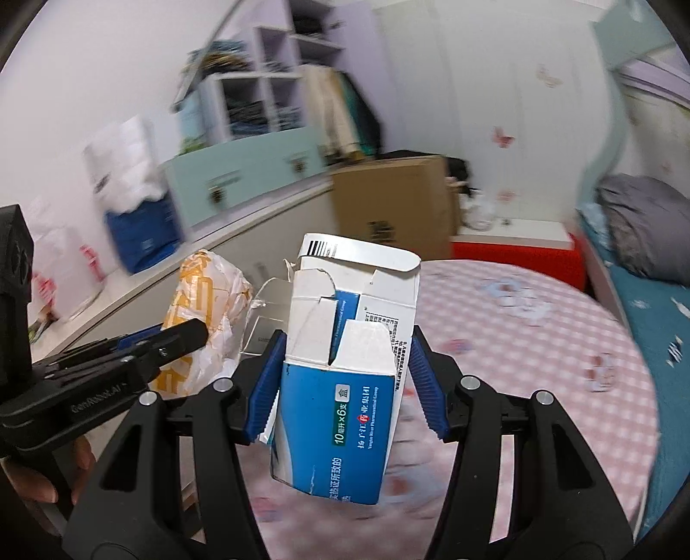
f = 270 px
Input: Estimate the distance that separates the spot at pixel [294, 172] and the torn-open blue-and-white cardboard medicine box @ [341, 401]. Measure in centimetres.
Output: Approximately 114.3 centimetres.
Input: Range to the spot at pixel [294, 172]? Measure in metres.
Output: Roughly 1.105 metres from the viewpoint.
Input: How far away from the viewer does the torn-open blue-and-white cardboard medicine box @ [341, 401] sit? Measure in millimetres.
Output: The depth is 84 millimetres.
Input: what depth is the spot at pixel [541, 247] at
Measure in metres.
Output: The camera is 1.093 metres from the spot at pixel [541, 247].
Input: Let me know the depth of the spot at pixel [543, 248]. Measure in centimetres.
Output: The spot at pixel [543, 248] sits about 107.5 centimetres away.
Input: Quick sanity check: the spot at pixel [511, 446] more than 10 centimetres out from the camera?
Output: yes
